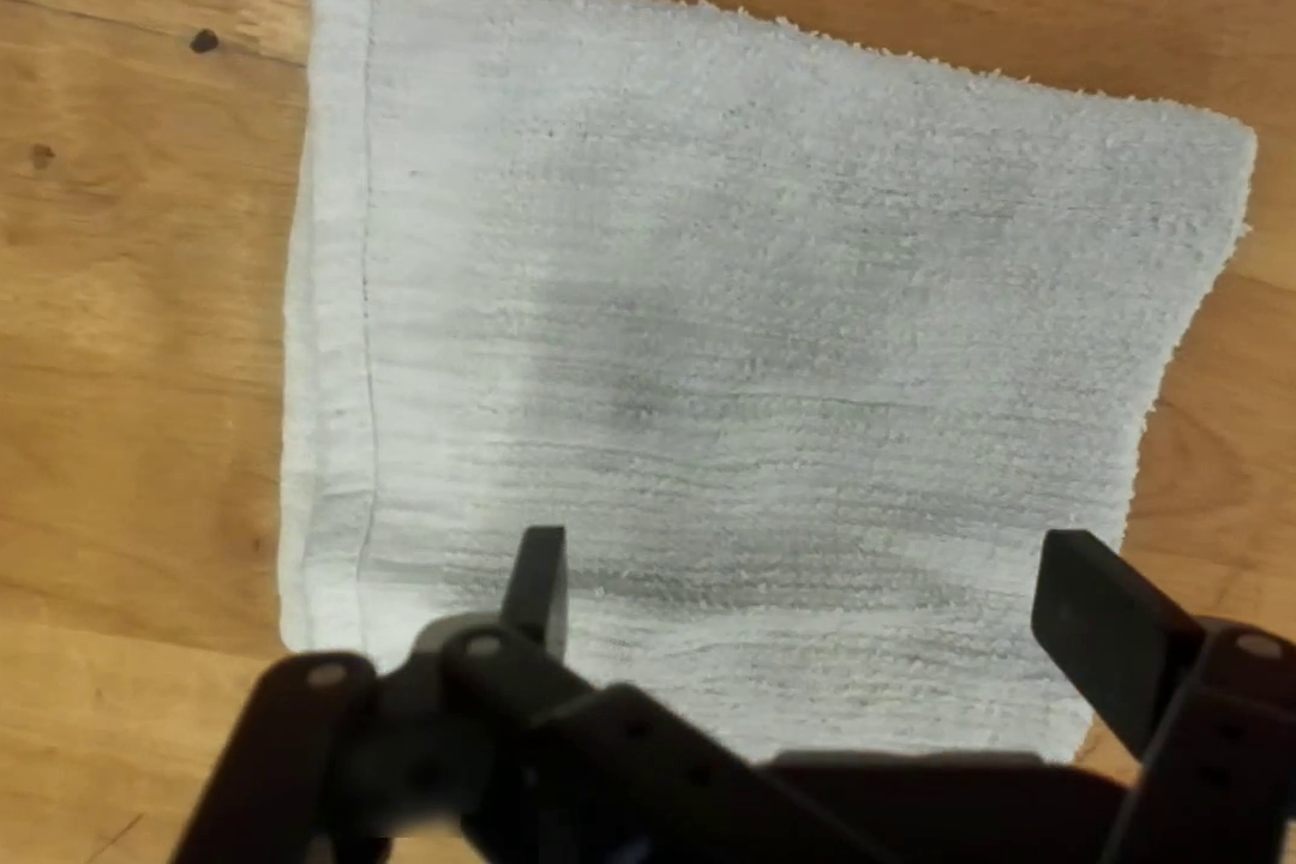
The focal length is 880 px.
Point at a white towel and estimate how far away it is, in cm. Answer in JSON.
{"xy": [749, 283], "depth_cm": 21.5}
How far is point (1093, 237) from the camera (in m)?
0.210
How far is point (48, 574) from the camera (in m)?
0.234
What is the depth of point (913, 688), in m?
0.251
